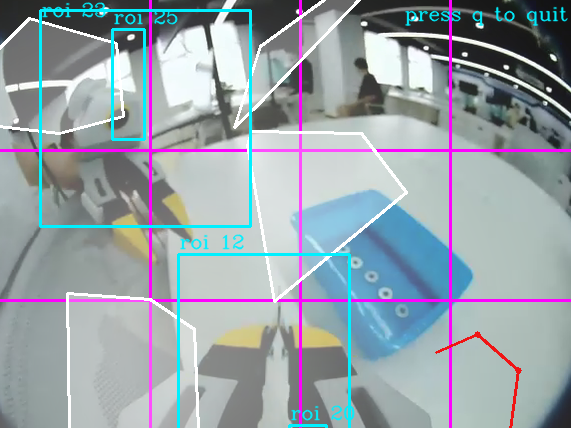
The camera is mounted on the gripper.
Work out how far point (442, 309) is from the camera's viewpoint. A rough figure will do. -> I'd say 119 millimetres.
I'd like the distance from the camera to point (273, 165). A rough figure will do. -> I'd estimate 473 millimetres.
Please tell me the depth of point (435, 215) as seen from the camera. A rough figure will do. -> 286 millimetres or so.
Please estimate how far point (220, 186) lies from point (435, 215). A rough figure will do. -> My estimate is 406 millimetres.
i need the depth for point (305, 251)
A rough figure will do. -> Its depth is about 227 millimetres.
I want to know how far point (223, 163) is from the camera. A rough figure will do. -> I'd say 520 millimetres.
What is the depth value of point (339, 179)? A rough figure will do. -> It's about 395 millimetres away.
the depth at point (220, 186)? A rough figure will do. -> That's 414 millimetres.
